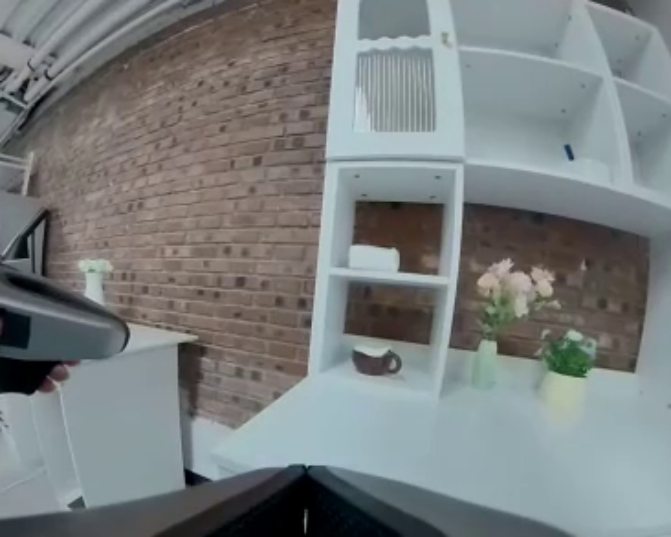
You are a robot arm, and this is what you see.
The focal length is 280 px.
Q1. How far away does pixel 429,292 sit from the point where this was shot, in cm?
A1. About 85.4 centimeters.

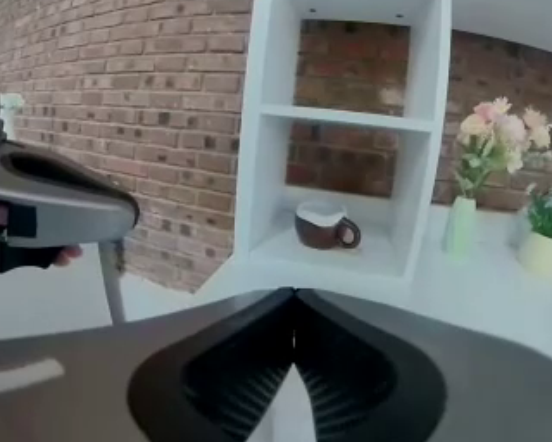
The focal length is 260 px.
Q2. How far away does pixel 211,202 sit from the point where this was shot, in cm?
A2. About 79.5 centimeters.

